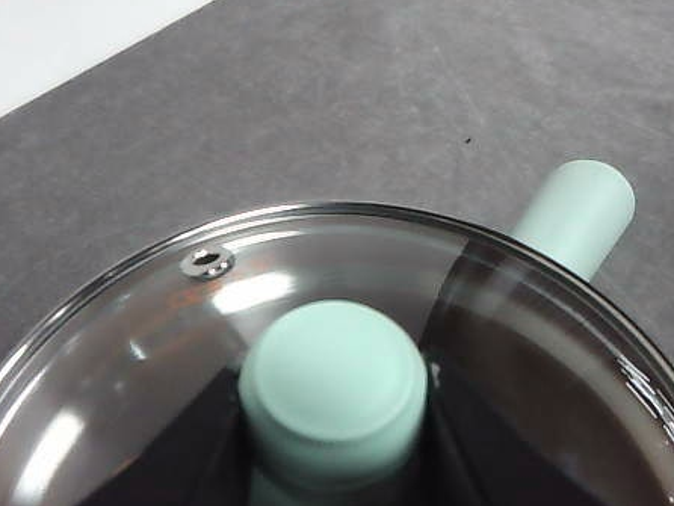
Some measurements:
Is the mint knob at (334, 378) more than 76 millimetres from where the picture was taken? Yes
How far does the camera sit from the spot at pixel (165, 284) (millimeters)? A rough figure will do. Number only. 183
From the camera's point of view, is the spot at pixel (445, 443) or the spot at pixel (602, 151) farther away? spot at pixel (602, 151)
